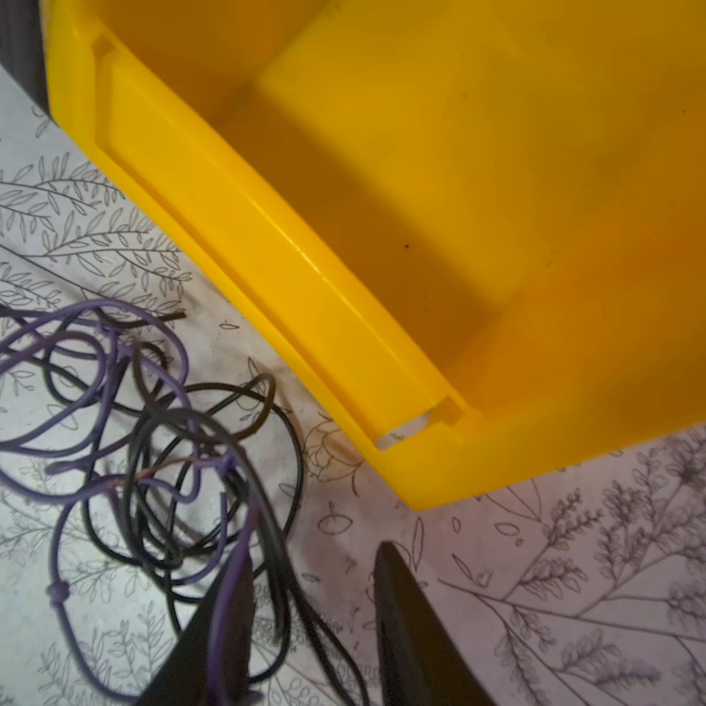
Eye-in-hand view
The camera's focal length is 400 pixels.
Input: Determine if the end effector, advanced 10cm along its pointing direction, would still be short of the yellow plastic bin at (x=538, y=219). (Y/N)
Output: N
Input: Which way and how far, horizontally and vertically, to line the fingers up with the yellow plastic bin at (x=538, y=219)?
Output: right 6.6cm; up 6.7cm
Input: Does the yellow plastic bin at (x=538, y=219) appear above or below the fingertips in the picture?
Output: above
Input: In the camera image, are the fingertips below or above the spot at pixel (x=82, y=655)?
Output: above
